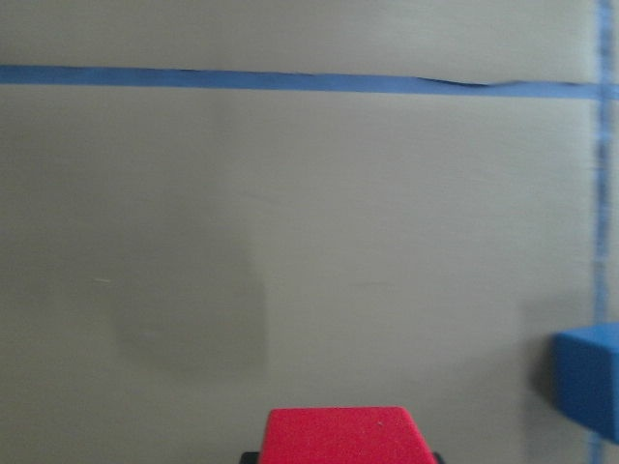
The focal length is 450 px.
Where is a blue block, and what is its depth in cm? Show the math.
Position in the image: (585, 350)
Opposite edges: (586, 327), (586, 426)
Span in the image = 426 - 327 = 99 px
Physical span ≈ 5.6 cm
Distance = focal length × physical span / span in the image = 450 × 5.6 / 99 = 25.5 cm
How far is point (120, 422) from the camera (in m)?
0.240
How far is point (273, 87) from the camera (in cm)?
25.2
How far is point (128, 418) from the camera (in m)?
0.241
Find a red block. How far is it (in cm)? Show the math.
Position in the image: (314, 435)
Opposite edges: (265, 435), (421, 435)
Span in the image = 421 - 265 = 156 px
Physical span ≈ 5.2 cm
Distance = focal length × physical span / span in the image = 450 × 5.2 / 156 = 15.0 cm
